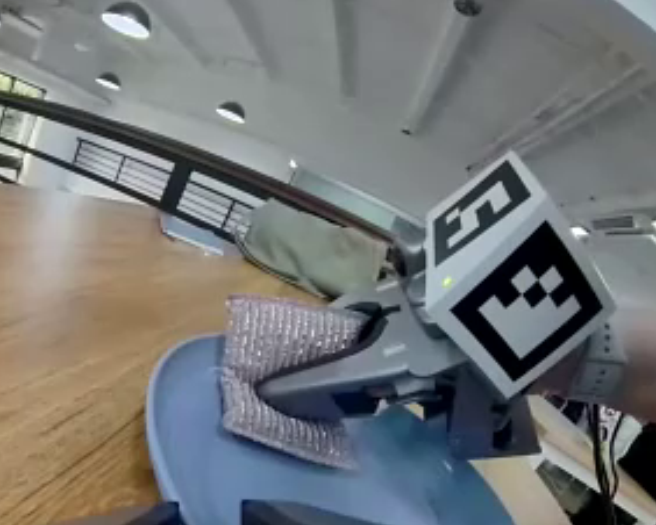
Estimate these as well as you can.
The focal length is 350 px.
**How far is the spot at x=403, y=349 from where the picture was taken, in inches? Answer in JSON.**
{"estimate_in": 7.1}

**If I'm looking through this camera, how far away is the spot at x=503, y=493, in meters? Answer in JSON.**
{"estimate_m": 0.329}

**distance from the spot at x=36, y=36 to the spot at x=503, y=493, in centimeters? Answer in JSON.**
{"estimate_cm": 701.7}

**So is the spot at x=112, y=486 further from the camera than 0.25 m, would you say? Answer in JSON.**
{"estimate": false}

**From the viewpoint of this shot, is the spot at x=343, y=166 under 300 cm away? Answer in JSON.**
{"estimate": false}

